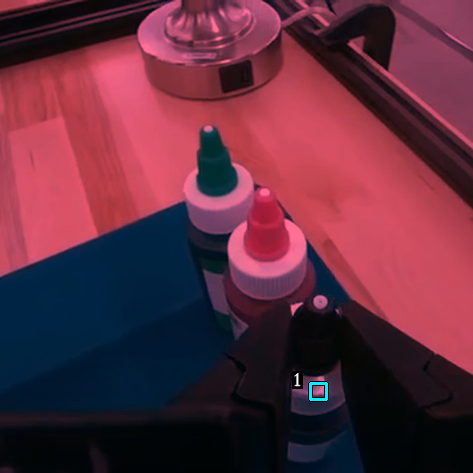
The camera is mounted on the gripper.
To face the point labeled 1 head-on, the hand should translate 0.1 centimeters to the right and 1.7 centimeters down.
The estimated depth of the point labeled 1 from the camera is 10.8 centimeters.
